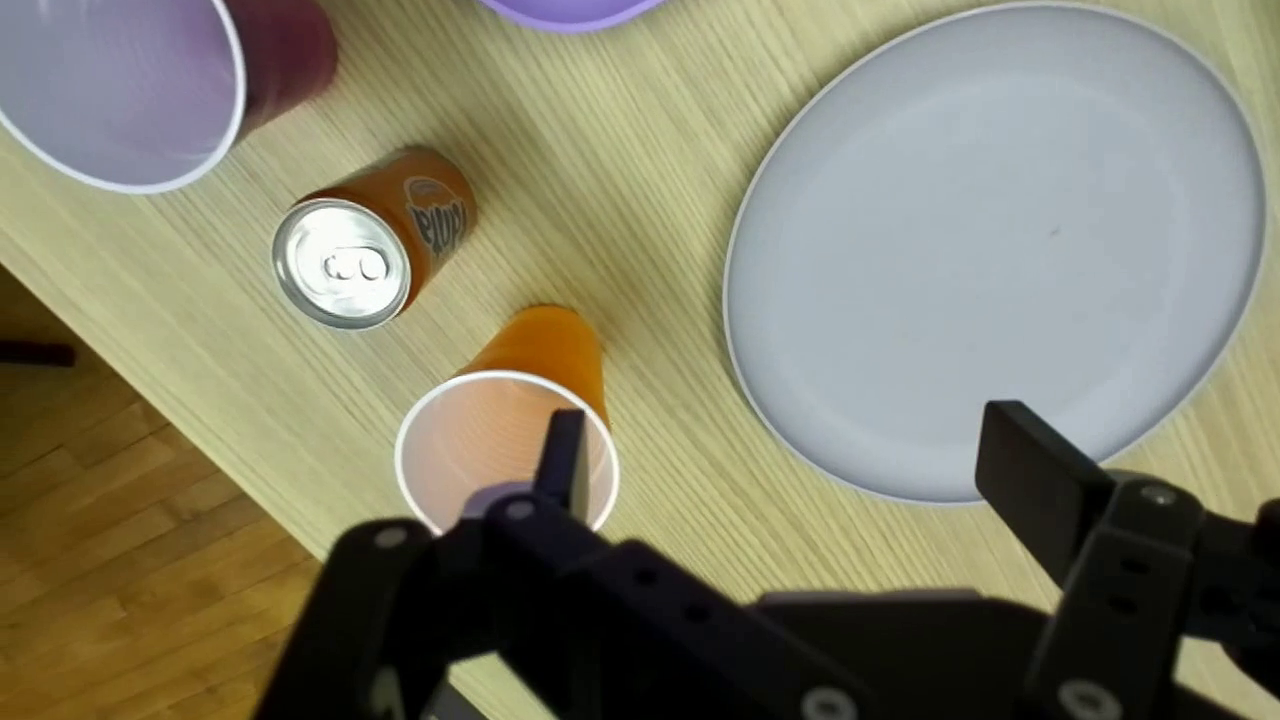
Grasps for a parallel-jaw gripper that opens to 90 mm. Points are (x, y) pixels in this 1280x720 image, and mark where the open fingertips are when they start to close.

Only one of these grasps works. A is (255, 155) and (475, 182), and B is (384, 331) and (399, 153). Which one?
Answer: B

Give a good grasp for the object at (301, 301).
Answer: [[306, 163], [434, 313]]

